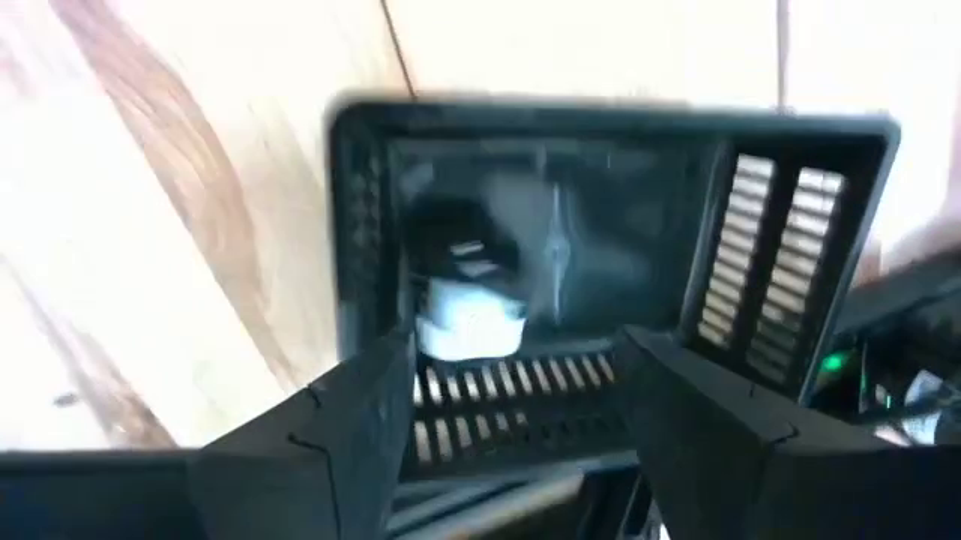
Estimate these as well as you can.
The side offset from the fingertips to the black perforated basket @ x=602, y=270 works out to 3.8 centimetres right.
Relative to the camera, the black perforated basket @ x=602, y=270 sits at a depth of 19.5 centimetres.
